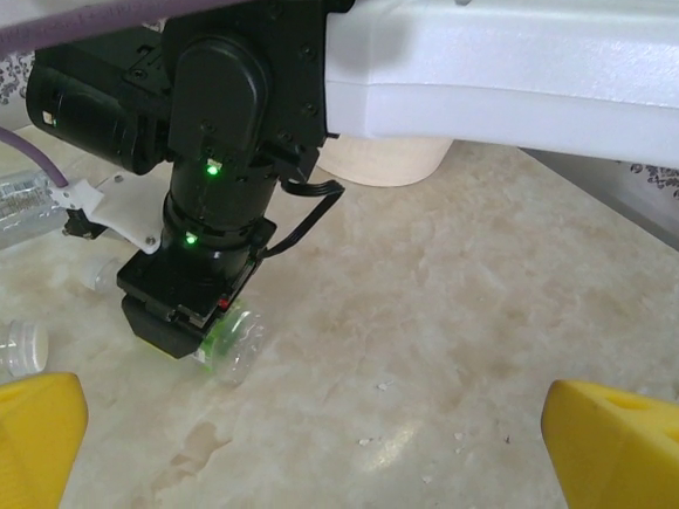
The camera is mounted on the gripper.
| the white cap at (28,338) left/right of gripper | left |
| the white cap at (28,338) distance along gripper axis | 19.3 centimetres |
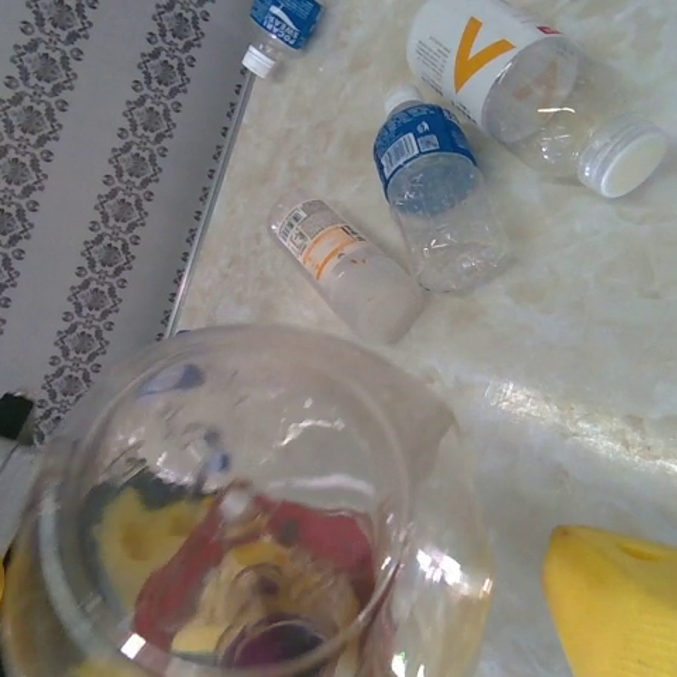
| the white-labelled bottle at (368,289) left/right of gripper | right |
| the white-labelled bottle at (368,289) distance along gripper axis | 30.0 centimetres |
